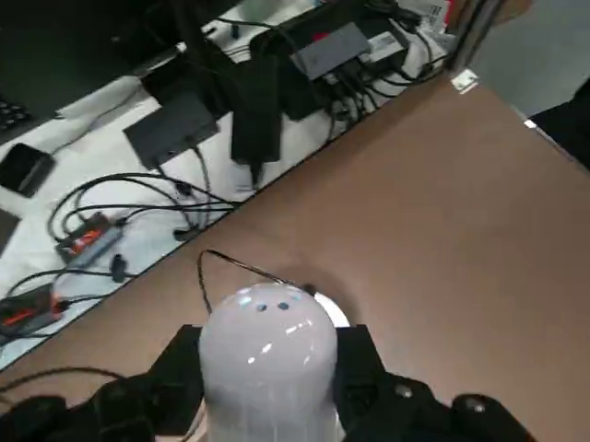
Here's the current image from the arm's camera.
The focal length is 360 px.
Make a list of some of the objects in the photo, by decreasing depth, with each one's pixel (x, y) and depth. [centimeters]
- black keyboard: [13, 116], 63.5 cm
- black power adapter: [257, 118], 60.6 cm
- black monitor: [54, 53], 48.6 cm

